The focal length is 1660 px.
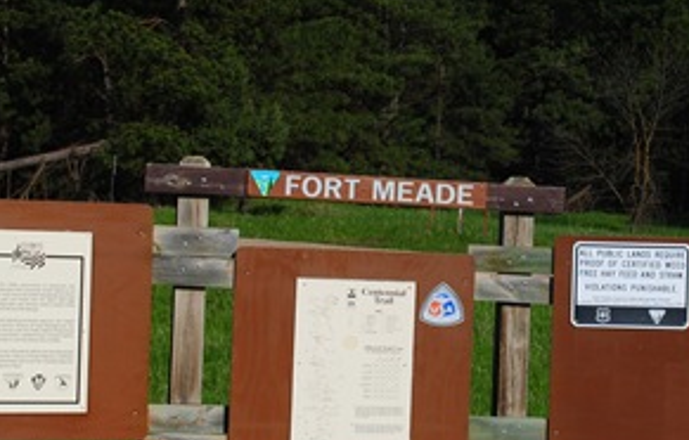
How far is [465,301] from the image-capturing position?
7855 mm

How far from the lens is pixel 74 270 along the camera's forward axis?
7749mm

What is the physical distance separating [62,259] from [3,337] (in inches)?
17.4

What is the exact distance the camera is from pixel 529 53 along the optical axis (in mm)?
77750

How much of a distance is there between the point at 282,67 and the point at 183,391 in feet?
161

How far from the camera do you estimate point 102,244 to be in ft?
25.5

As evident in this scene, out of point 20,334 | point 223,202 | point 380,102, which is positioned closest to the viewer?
point 20,334

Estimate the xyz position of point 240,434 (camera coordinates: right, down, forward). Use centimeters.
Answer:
(-48, 100, 778)

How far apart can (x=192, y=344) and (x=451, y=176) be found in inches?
2477

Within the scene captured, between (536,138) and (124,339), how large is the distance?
70269mm

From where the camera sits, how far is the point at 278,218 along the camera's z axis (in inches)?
1613

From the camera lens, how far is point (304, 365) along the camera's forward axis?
7.81 m

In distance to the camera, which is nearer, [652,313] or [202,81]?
[652,313]

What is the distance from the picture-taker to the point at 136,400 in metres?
7.81

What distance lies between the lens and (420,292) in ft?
25.7

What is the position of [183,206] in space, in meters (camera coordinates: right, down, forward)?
(-0.76, -0.06, 8.02)

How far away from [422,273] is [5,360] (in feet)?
6.41

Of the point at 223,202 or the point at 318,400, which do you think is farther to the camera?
the point at 223,202

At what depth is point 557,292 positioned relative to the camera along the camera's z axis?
25.7 feet

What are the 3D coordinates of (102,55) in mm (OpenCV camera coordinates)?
(-7346, -5020, 51779)

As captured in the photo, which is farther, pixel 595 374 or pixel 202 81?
pixel 202 81

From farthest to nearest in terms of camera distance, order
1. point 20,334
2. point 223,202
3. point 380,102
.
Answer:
point 380,102 > point 223,202 > point 20,334

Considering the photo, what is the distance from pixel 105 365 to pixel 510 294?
1920mm
